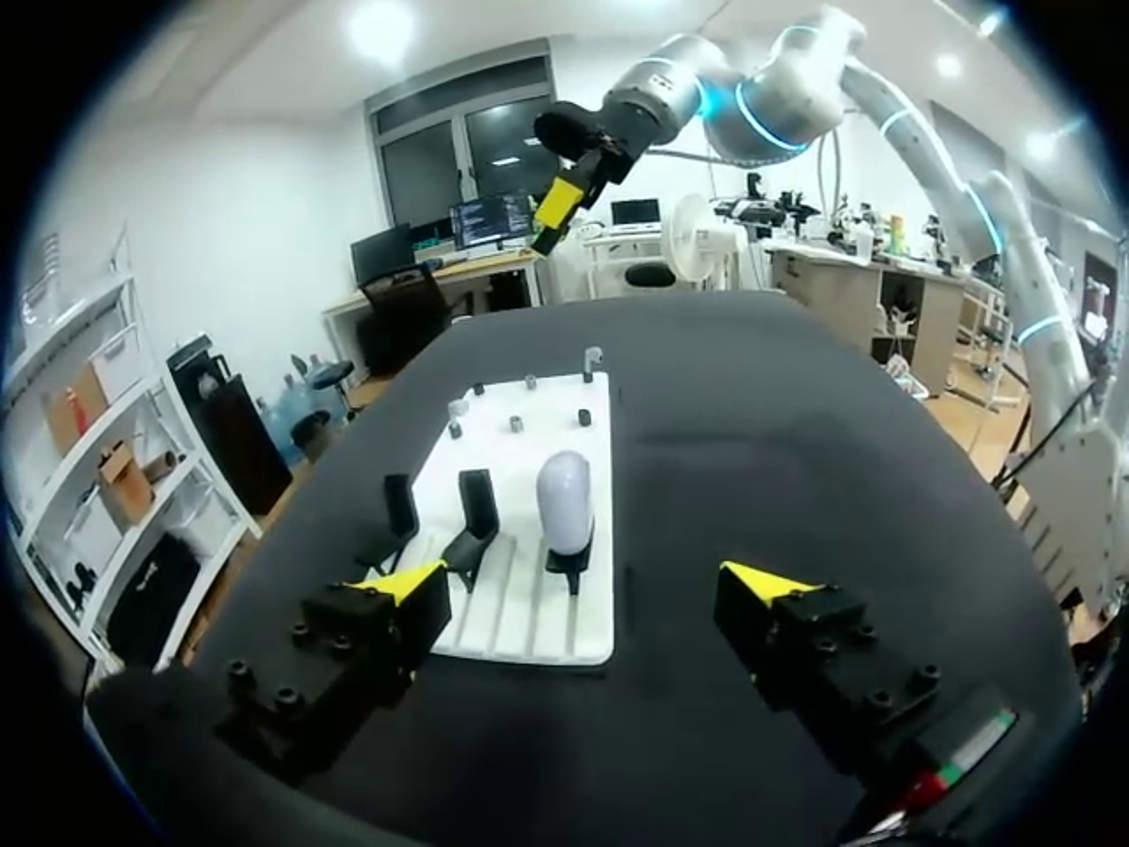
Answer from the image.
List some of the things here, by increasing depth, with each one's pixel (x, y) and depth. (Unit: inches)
1. white electric fan: [695, 244], 43.2 in
2. black office chair: [410, 309], 69.9 in
3. computer monitor: [487, 219], 87.4 in
4. computer monitor: [630, 212], 88.9 in
5. computer monitor: [388, 253], 91.4 in
6. wooden desk: [341, 320], 94.6 in

